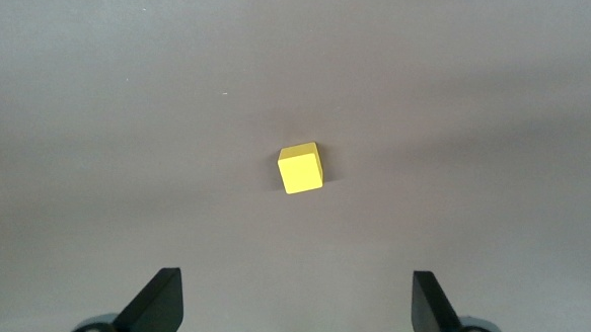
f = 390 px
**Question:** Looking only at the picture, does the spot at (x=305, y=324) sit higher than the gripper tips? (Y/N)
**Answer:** N

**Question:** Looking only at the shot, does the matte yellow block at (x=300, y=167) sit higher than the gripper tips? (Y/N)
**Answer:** Y

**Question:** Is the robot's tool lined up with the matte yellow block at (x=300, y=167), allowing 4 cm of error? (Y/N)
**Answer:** Y

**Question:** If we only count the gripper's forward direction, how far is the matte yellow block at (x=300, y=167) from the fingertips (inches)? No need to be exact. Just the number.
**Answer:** 13

